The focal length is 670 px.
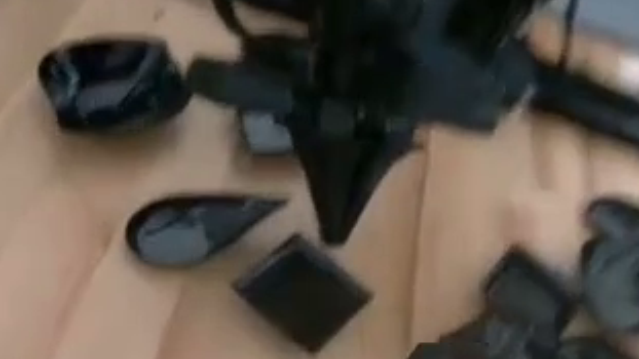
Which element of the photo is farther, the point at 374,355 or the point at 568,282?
the point at 568,282

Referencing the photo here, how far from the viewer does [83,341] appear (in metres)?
0.344

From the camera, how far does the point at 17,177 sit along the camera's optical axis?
40.4 cm

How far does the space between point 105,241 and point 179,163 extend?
0.259 feet

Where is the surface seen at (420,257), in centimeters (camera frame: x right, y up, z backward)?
(6.9, -5.3, -44.7)

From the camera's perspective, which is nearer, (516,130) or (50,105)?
(50,105)

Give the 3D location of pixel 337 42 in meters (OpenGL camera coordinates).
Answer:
(0.011, 0.069, -0.350)

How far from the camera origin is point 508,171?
539 mm

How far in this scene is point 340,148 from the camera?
0.370 metres

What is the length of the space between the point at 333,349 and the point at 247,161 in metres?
0.150

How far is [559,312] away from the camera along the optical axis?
1.448 feet

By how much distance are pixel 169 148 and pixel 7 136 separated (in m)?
0.094

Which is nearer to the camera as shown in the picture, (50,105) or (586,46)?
(50,105)

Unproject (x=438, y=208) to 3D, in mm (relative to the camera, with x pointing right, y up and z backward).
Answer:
(89, -22, -486)

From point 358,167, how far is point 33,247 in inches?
7.15

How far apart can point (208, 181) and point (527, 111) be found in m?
0.317

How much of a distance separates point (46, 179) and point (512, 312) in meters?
0.300

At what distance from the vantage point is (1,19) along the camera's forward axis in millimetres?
493

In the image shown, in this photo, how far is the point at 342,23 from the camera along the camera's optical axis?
13.68 inches

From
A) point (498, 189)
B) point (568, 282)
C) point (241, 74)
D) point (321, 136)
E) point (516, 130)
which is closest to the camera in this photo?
point (241, 74)

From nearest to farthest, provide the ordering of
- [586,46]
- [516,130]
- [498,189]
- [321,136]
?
[321,136]
[498,189]
[516,130]
[586,46]

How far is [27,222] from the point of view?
0.385 metres

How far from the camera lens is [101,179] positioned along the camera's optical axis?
419 millimetres
